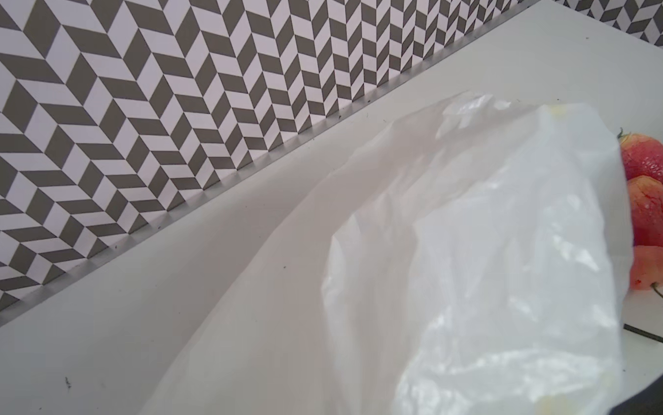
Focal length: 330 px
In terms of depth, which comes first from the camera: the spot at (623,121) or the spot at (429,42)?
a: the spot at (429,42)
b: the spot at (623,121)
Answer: b: the spot at (623,121)
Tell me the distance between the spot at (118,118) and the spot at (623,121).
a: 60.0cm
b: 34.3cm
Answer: a: 60.0cm
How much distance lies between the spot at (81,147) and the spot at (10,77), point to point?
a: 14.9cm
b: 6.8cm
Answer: b: 6.8cm
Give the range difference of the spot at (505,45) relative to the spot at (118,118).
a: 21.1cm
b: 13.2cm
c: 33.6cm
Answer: a: 21.1cm
